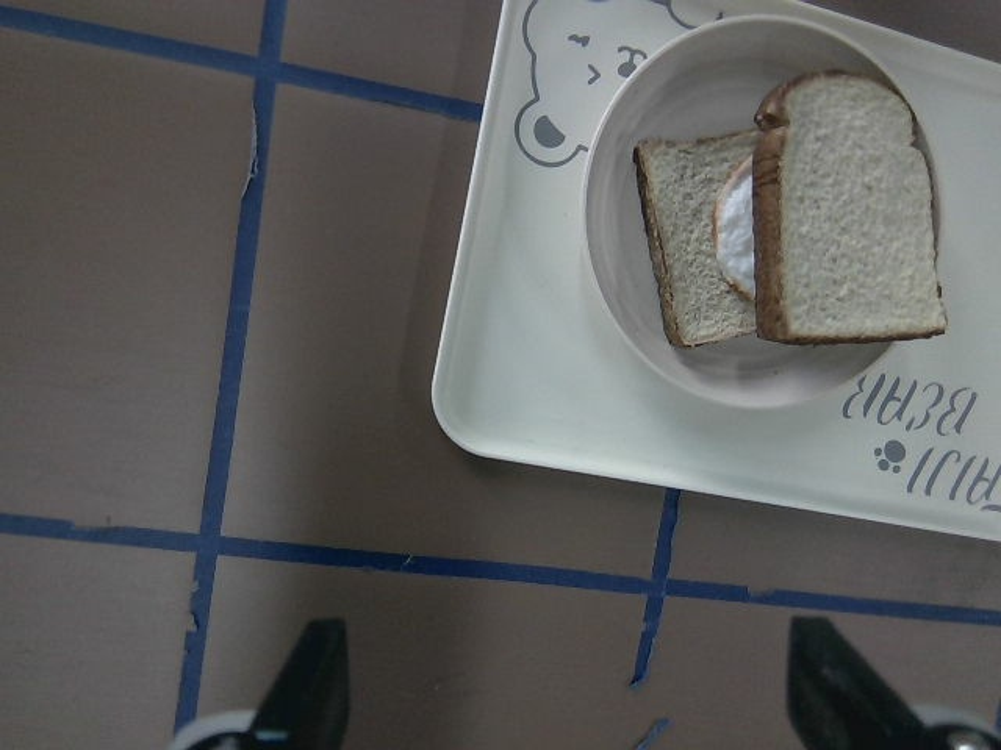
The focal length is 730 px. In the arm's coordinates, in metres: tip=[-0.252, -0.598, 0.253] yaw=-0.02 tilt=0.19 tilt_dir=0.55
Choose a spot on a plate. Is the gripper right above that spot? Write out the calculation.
Plate: pixel (704, 86)
Going straight down, the gripper lands at: (462, 484)
Gap right in the image ≈ 0.128 m
Gap up in the image ≈ 0.205 m
Image right, in the arm's axes = (cos(yaw), sin(yaw)) = (cos(-0.02), sin(-0.02)) = (1.000, -0.020)
Image up, in the arm's axes = (-sin(yaw), cos(yaw)) = (0.020, 1.000)
Move = gap right * image right + gap up * image up = 0.128 * (1.000, -0.020) + 0.205 * (0.020, 1.000) = (0.132, 0.202) m
Target = tip + move = (-0.252, -0.598) + (0.132, 0.202) = (-0.120, -0.396) m
Length of the move = sqrt(0.132^2 + 0.202^2) = 0.241 m
Lined up (within 0.02 m)? 0.241 >= 0.02, so no
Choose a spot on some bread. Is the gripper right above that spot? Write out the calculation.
Bread: pixel (842, 183)
Going straight down, the gripper lands at: (462, 484)
Gap right in the image ≈ 0.180 m
Gap up in the image ≈ 0.146 m
Image right, in the arm's axes = (cos(yaw), sin(yaw)) = (cos(-0.02), sin(-0.02)) = (1.000, -0.020)
Image up, in the arm's axes = (-sin(yaw), cos(yaw)) = (0.020, 1.000)
Move = gap right * image right + gap up * image up = 0.180 * (1.000, -0.020) + 0.146 * (0.020, 1.000) = (0.183, 0.142) m
Target = tip + move = (-0.252, -0.598) + (0.183, 0.142) = (-0.069, -0.456) m
Length of the move = sqrt(0.183^2 + 0.142^2) = 0.232 m
Lined up (within 0.02 m)? 0.232 >= 0.02, so no
